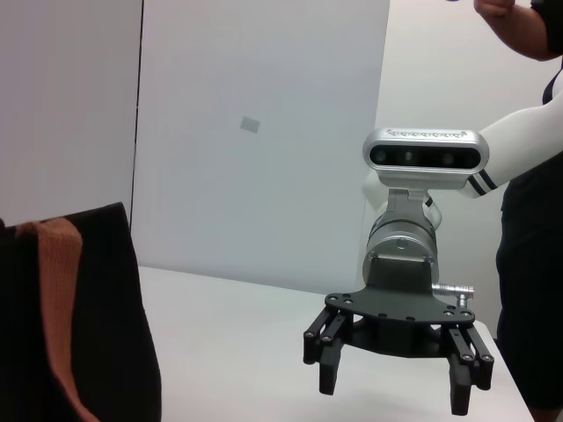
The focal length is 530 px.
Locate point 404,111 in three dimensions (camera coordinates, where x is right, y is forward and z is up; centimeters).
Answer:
(41.2, 172.6, 32.8)

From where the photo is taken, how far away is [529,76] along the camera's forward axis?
166.7 cm

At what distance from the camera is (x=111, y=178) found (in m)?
0.919

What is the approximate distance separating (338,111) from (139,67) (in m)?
0.363

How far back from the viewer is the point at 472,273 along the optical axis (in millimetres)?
1818

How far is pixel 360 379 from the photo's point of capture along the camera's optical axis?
24.34 inches

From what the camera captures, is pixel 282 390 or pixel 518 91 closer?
pixel 282 390

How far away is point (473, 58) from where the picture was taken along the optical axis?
5.486 feet

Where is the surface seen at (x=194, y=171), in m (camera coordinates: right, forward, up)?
(-0.148, 0.978, 0.076)

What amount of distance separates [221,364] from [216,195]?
0.415 meters

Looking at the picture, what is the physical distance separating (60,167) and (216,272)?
356 millimetres

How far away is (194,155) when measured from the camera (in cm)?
97.2

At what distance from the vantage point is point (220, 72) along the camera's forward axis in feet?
3.083

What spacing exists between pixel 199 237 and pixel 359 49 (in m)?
0.438

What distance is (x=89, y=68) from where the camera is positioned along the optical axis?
2.631 feet

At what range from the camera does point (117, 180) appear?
0.942 metres

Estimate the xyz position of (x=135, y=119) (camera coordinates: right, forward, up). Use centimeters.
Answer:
(-25.4, 97.7, 17.1)

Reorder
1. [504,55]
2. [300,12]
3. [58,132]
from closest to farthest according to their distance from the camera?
[58,132] → [300,12] → [504,55]

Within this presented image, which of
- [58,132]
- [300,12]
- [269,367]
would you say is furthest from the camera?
[300,12]

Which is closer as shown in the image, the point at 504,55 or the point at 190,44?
the point at 190,44

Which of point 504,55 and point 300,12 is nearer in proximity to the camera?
point 300,12

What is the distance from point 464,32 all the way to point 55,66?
4.374ft

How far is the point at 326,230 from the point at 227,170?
0.211 metres
